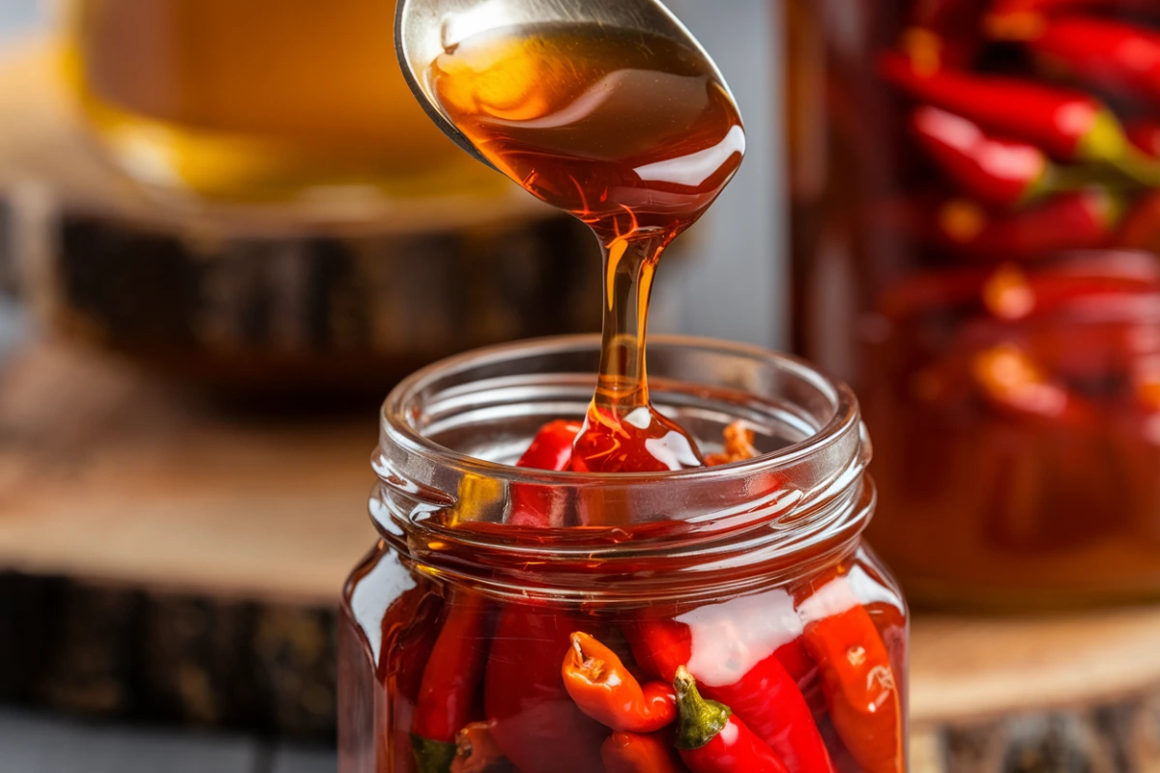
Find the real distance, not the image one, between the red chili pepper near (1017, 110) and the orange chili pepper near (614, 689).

Approx. 18.7 centimetres.

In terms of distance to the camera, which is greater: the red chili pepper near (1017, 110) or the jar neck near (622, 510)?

The red chili pepper.

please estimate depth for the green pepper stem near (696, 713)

Approx. 26.7 centimetres.

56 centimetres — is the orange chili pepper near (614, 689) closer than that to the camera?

Yes.

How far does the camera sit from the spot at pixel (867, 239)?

Approx. 44.2 centimetres.

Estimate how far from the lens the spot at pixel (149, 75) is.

Approx. 50.4 centimetres.

